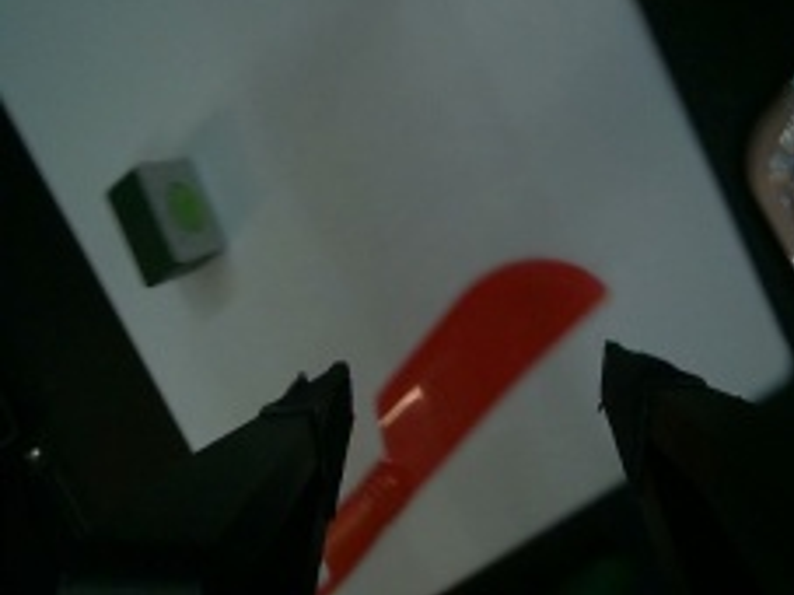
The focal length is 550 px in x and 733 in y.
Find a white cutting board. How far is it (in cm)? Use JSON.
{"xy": [390, 89], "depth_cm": 23.6}
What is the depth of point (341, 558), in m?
0.289
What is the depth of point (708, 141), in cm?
21.7
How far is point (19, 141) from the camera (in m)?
0.280
